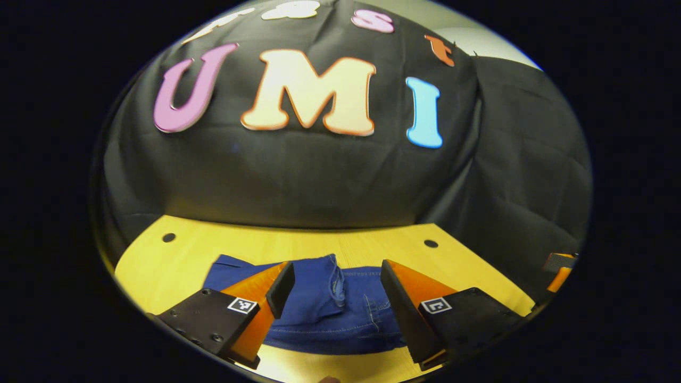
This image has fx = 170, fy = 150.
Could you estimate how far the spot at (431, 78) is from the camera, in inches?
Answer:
The depth of the spot at (431, 78) is 16.2 inches.
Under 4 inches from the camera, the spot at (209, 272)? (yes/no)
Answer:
no
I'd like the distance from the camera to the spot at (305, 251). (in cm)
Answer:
The range from the camera to the spot at (305, 251) is 41.6 centimeters.
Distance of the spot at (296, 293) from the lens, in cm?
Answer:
Seen from the camera, the spot at (296, 293) lies at a depth of 24.3 centimeters.
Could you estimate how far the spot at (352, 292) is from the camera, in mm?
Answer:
The range from the camera to the spot at (352, 292) is 276 millimeters.
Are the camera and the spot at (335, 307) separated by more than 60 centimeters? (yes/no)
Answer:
no
